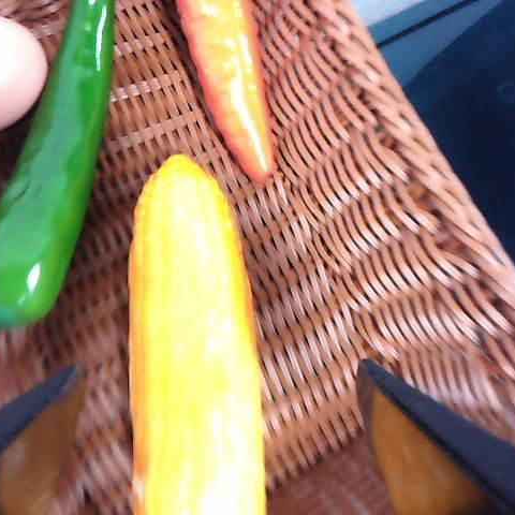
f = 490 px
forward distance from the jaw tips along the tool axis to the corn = 3.5 centimetres
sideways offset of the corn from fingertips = left: 1.0 centimetres
